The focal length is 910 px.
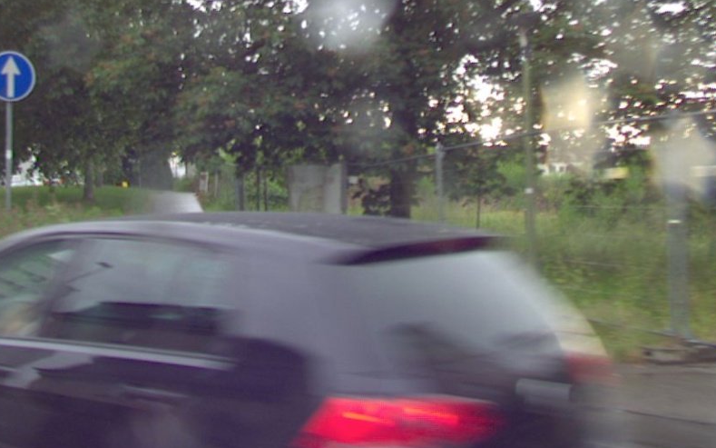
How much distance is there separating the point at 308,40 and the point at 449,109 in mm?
2766

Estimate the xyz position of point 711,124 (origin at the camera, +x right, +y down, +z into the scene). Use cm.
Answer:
(503, -141, 1369)

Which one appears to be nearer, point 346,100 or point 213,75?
point 346,100

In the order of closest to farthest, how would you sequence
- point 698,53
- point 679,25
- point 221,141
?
point 698,53 < point 221,141 < point 679,25

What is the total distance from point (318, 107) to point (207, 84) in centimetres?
258

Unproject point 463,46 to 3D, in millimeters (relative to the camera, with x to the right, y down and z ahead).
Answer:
(1680, -2806, 14974)

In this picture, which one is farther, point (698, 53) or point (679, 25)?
point (679, 25)

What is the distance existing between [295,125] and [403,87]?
1822mm

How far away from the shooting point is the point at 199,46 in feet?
51.6

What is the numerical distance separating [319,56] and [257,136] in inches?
72.4

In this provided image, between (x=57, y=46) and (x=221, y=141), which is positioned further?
(x=57, y=46)

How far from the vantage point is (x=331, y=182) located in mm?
14414

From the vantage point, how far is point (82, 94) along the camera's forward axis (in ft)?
59.7

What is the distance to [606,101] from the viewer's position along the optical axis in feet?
41.8

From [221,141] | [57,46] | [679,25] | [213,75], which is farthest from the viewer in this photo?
[57,46]

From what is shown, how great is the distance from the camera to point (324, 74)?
15.0 metres

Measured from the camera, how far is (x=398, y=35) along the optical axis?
14694mm

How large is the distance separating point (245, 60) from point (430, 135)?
12.5 feet

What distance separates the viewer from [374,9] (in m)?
15.4

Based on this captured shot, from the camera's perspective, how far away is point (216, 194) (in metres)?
40.2

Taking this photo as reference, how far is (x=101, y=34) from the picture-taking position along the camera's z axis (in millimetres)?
19113

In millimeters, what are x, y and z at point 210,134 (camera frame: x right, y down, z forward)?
(-2288, -1355, 13816)

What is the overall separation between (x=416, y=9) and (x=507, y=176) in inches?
118
